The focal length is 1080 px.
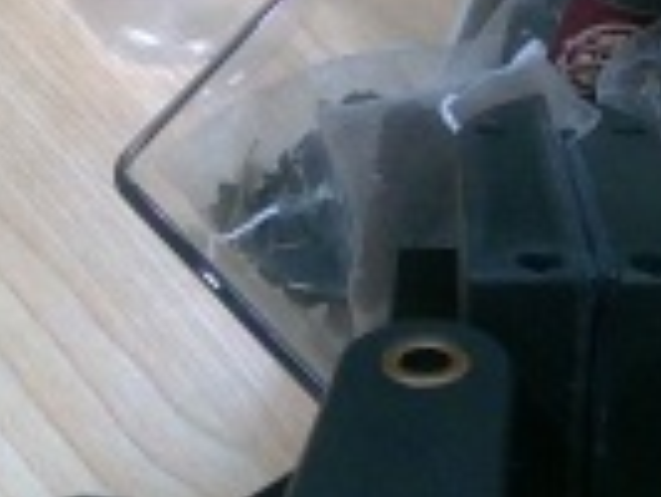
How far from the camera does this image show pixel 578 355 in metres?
0.08

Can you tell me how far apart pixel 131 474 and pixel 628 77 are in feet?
0.39

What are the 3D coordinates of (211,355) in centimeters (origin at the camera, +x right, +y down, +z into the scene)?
(-2.3, 2.1, 22.2)

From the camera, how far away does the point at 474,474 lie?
0.06 meters

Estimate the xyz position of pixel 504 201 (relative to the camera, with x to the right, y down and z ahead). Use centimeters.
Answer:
(1.5, -0.4, 9.2)

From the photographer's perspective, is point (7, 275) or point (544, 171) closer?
point (544, 171)

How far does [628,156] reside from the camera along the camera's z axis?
10.6cm

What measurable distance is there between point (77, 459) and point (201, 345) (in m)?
0.03

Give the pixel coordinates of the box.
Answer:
[350,37]

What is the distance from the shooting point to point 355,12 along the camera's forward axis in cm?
27.9

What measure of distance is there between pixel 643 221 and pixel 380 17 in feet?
0.65

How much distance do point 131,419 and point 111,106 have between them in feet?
0.26

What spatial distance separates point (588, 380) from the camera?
8.2cm

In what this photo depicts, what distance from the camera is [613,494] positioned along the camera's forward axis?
0.08m

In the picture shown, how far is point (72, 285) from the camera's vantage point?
0.23 m

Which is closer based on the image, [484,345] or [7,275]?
[484,345]

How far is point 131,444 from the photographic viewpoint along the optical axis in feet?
0.69

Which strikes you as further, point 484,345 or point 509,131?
point 509,131
